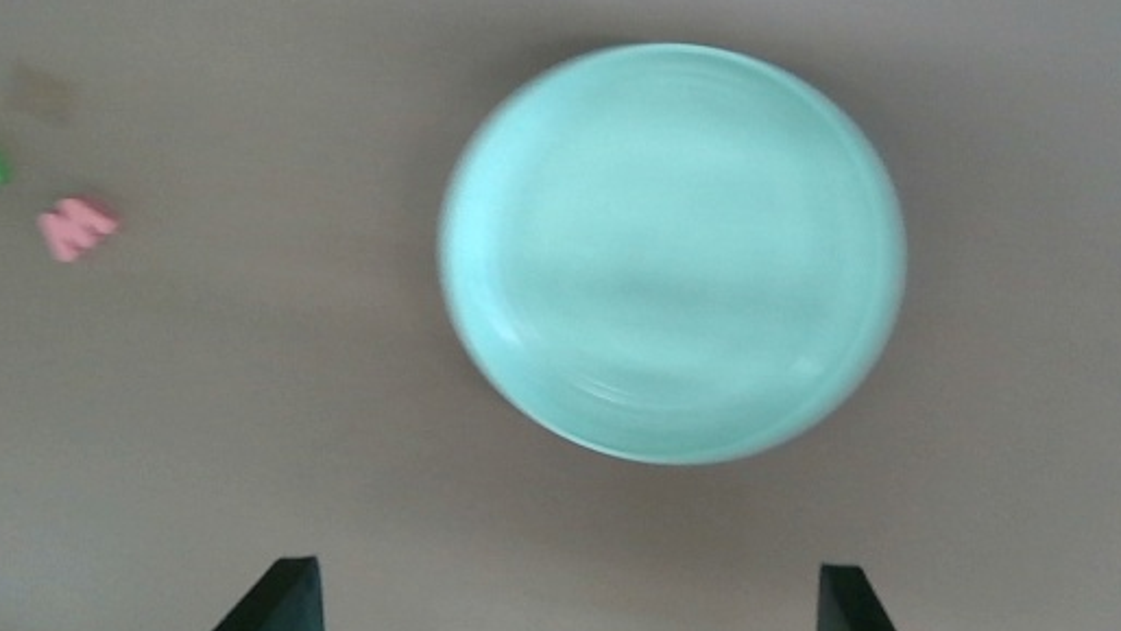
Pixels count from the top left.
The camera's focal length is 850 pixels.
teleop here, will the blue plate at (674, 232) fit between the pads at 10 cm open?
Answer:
No.
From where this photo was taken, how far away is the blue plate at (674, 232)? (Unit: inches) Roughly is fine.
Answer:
15 in.
